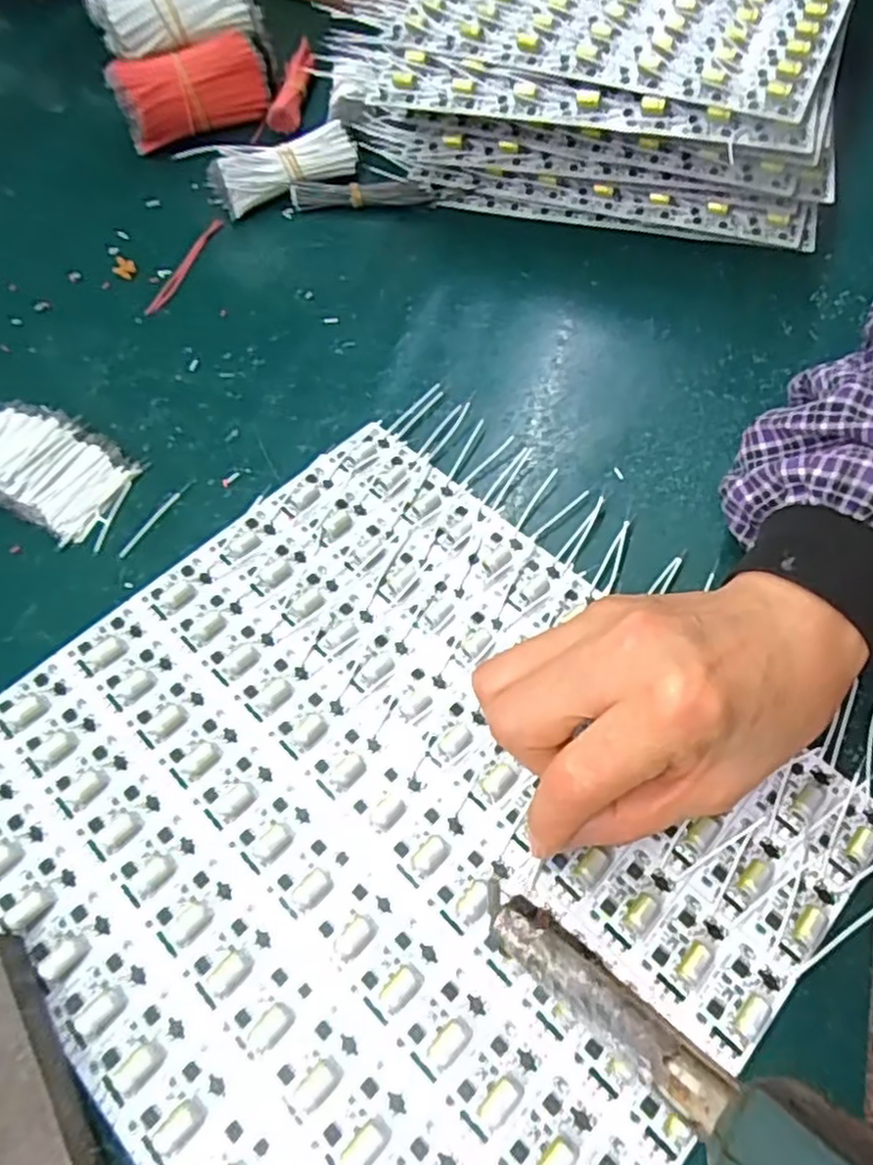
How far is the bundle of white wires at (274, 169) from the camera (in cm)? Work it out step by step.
Edge pixels: (215, 194), (355, 142)
True size ~ 9.4 cm
Size in pixels = sqrt((355 - 215)**2 + (194 - 142)**2) = 149 px
Focal length ~ 730 px
Distance = focal length * true size / size in pixels = 730 * 9.4 / 149 = 46.1 cm
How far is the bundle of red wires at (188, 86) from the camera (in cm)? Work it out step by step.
Edge pixels: (119, 107), (266, 63)
True size ~ 10.1 cm
Size in pixels = sqrt((266 - 119)**2 + (107 - 63)**2) = 153 px
Distance = focal length * true size / size in pixels = 730 * 10.1 / 153 = 48.2 cm
